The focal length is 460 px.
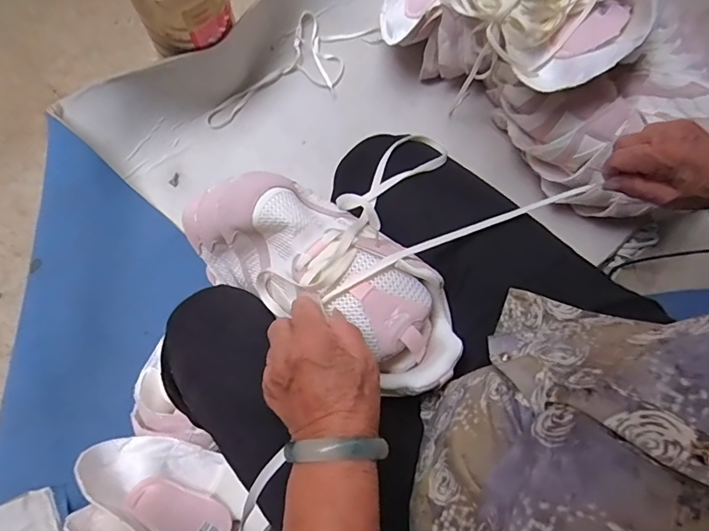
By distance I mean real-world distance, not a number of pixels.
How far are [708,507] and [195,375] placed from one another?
0.325 m

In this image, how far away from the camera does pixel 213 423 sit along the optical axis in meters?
0.376

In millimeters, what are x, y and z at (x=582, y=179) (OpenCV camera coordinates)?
(360, -137, 753)

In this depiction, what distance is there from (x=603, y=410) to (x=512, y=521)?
0.067 metres

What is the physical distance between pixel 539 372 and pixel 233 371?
226mm

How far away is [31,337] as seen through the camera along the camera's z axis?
2.186 ft

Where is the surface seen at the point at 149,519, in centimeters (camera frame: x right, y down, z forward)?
(-22.7, 28.1, 48.8)

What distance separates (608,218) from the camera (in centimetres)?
79.2

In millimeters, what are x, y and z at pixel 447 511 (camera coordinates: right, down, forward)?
(60, 159, 296)

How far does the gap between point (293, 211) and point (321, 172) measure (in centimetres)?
47.6

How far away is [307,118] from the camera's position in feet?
2.786

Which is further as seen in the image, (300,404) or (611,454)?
(300,404)

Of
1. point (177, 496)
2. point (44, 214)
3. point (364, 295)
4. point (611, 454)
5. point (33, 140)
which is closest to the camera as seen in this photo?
point (611, 454)

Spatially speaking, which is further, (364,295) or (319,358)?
(364,295)

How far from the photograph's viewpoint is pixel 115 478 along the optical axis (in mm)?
513

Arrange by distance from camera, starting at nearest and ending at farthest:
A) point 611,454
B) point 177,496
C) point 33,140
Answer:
point 611,454, point 177,496, point 33,140

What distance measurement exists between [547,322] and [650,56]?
0.627 metres

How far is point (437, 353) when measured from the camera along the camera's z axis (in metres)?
0.388

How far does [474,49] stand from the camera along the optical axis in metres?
0.794

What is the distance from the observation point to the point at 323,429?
0.277m

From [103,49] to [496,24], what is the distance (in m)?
0.738

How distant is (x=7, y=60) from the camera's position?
88.8 cm

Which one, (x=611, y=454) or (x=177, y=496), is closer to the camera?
(x=611, y=454)
